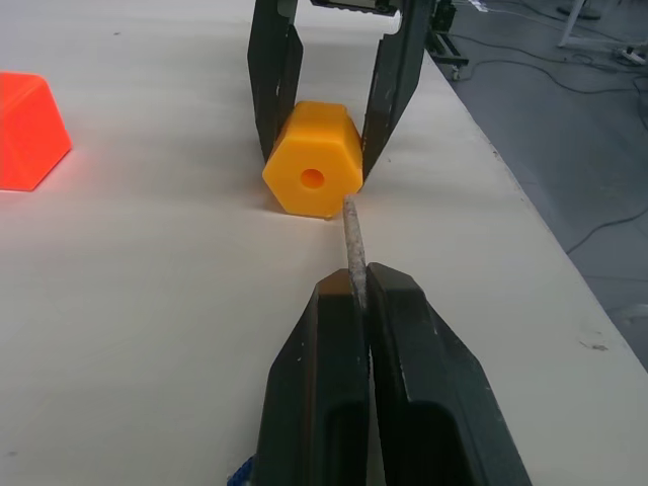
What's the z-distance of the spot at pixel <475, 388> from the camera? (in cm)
The depth is 6 cm.

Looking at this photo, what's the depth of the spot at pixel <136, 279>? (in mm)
About 112 mm.

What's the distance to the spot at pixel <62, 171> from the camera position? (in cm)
About 15 cm from the camera.

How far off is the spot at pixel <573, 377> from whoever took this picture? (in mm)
The spot at pixel <573, 377> sits about 100 mm away.

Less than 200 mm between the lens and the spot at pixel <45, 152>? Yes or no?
yes

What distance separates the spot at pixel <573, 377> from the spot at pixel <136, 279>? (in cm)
Best guess: 12 cm.

